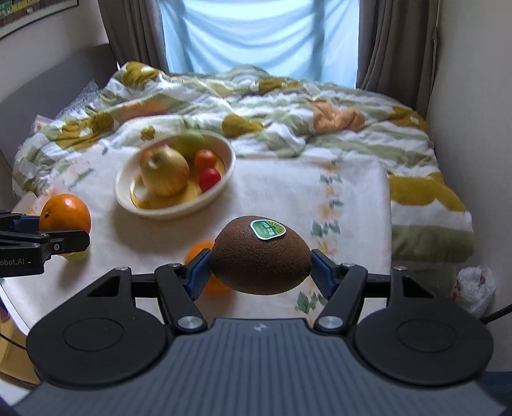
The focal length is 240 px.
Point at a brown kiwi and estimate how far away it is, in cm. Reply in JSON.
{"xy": [248, 263], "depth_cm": 10.9}
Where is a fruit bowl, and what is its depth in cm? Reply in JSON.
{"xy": [132, 195], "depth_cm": 33.2}
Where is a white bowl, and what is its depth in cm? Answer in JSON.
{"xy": [219, 145], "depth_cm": 38.2}
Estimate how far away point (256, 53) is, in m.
1.32
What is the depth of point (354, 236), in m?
0.27
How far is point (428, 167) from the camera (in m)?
0.59
